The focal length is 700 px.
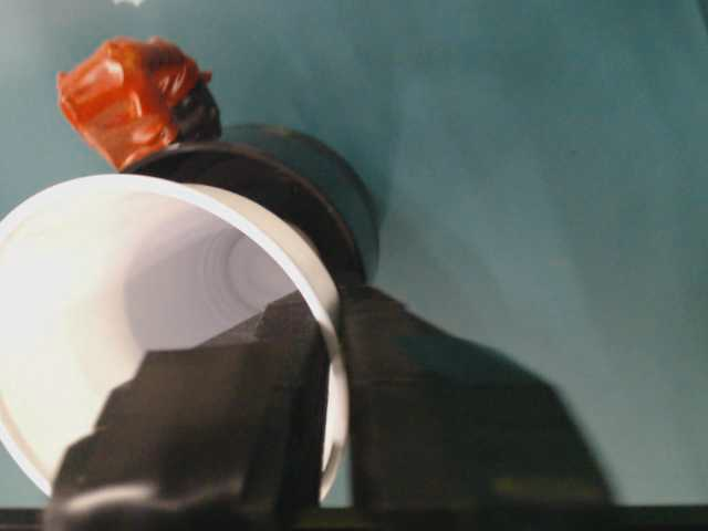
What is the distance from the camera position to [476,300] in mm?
226

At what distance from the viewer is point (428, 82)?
0.205 m

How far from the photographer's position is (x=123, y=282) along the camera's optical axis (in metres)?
0.157

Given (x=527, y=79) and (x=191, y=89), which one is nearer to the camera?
(x=191, y=89)

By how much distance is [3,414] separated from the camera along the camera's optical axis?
0.134 metres

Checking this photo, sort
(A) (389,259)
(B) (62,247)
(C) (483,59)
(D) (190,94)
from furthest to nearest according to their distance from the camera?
1. (A) (389,259)
2. (C) (483,59)
3. (D) (190,94)
4. (B) (62,247)

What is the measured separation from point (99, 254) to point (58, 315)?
0.015 meters

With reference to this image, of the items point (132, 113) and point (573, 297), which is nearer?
point (132, 113)

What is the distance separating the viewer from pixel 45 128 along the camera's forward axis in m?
0.219

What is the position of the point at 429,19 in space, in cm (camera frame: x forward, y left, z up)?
(19.9, -1.8, 8.1)

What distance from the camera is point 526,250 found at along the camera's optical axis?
220mm

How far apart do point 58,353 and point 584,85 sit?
159mm

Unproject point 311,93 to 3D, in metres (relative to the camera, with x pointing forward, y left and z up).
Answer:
(0.209, 0.017, 0.062)

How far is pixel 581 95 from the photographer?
20.3 centimetres

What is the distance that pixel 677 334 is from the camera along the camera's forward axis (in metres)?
0.225

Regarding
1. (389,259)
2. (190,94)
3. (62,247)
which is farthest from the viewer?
(389,259)

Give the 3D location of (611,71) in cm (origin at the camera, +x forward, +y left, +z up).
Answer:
(20.0, -7.1, 6.6)

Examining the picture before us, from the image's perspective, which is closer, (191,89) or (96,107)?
(96,107)

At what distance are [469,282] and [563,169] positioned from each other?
46 mm

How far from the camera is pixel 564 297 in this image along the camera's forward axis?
0.734 feet

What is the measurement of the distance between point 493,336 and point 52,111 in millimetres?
159

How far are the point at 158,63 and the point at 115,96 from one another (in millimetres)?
15
